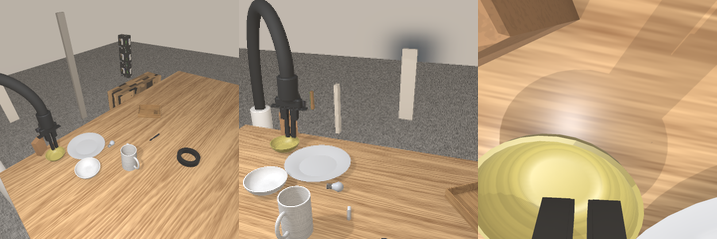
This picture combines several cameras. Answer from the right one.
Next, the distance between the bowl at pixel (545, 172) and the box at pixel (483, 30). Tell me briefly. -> 13.7 cm or so.
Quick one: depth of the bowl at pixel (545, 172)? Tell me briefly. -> Roughly 15.2 cm.
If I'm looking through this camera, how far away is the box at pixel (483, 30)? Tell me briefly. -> About 2.5 cm.
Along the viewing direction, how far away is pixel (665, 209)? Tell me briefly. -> Approximately 16.9 cm.
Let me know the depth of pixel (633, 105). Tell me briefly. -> Estimated at 13.4 cm.
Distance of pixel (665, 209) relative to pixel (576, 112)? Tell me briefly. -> Best guess: 10.1 cm.
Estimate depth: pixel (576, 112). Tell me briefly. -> 13.7 cm or so.
